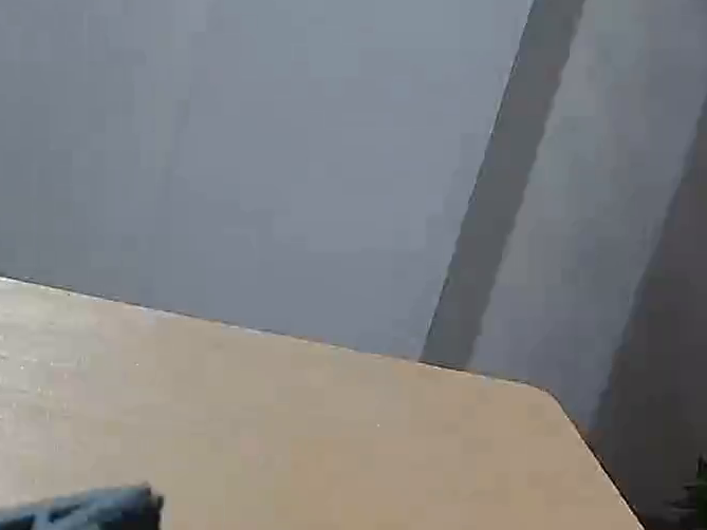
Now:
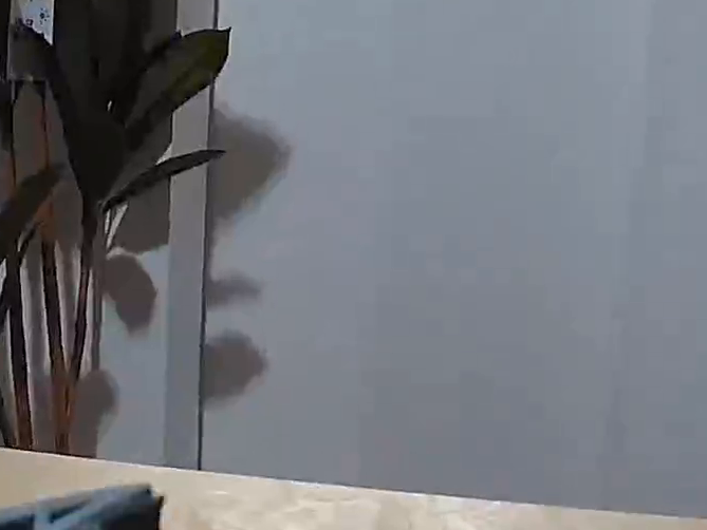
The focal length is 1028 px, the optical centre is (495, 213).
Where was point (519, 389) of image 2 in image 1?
[49, 220]
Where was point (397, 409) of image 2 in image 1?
out of view
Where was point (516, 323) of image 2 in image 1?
[55, 152]
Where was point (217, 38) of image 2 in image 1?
out of view
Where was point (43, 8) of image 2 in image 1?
out of view
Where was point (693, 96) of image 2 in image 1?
out of view
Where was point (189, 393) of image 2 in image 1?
out of view
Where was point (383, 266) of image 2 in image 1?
out of view
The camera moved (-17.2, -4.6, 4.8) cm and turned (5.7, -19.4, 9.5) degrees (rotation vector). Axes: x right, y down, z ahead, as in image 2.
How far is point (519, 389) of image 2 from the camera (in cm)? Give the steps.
Match in image 1: (49, 220)
Lens distortion: too large to triangulate
Estimated depth ≈ 190.3 cm
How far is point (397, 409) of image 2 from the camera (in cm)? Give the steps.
Match in image 1: out of view, so can't triangulate
Estimated depth ≈ 192.2 cm
